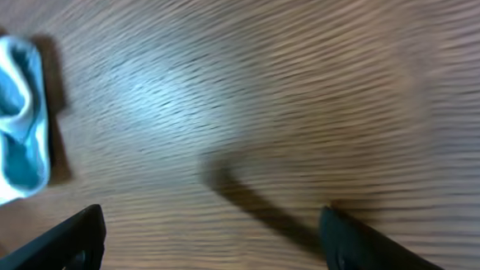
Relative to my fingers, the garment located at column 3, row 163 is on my left.
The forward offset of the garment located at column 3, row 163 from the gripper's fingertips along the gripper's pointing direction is 56 millimetres.
